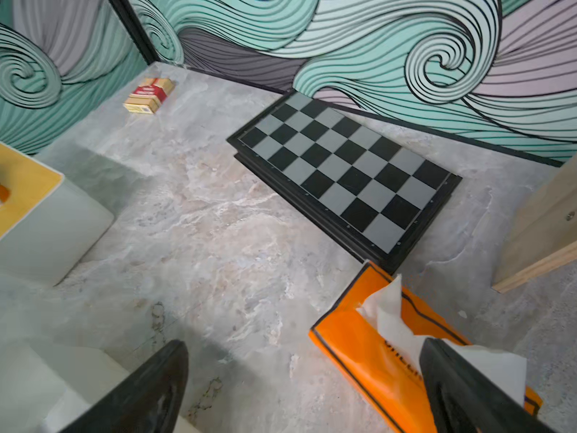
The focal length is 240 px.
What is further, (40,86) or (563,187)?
(40,86)

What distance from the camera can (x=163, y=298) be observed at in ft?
1.073

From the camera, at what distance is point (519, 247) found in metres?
0.250

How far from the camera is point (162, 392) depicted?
0.086m

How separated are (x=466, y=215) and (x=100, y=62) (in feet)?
2.838

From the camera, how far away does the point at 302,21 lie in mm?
410

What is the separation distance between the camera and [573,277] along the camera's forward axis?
0.259m

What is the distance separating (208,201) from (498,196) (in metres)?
0.415

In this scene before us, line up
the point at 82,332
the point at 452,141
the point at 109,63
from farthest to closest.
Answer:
the point at 109,63, the point at 452,141, the point at 82,332

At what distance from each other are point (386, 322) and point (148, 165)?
451 mm

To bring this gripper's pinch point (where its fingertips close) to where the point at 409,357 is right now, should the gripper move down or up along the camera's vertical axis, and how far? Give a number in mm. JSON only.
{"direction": "down", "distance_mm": 47}

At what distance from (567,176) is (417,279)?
0.177m

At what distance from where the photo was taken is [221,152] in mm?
436

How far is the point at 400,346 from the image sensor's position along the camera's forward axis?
0.590ft

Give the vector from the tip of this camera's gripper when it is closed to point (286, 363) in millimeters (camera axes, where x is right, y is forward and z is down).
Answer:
(-8, 173, 100)

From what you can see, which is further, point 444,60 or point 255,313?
point 444,60

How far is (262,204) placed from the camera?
37.0 cm

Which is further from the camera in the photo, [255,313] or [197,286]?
[197,286]

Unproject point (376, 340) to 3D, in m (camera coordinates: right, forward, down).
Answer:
(0.070, 0.191, 0.092)

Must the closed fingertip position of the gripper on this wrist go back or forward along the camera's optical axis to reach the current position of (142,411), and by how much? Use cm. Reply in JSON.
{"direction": "back", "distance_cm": 1.8}

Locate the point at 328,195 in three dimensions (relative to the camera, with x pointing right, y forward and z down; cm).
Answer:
(5.3, 31.5, -2.6)

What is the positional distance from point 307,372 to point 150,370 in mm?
220

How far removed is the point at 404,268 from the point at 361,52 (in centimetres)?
33.4

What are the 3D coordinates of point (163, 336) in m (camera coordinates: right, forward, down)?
(-0.150, 0.305, 0.135)

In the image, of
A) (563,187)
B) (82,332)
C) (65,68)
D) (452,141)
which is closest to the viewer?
(563,187)

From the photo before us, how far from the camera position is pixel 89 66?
0.624 m

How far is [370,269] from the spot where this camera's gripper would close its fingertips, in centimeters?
15.2
